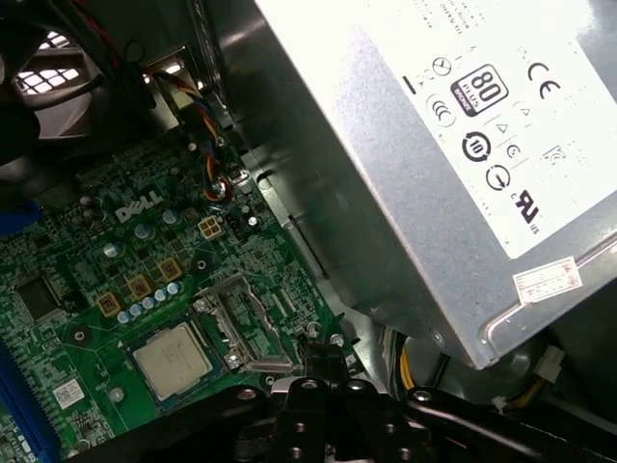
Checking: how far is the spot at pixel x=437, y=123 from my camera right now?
The spot at pixel x=437, y=123 appears at a camera distance of 8.3 centimetres.
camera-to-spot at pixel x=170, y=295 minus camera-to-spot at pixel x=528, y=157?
Along the viewing axis, the spot at pixel x=170, y=295 lies beyond the spot at pixel x=528, y=157 by 12.7 centimetres.
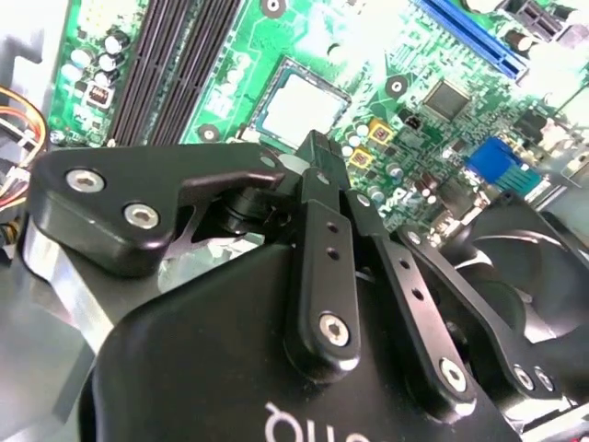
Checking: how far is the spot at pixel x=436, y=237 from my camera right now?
The spot at pixel x=436, y=237 appears at a camera distance of 25.4 centimetres.
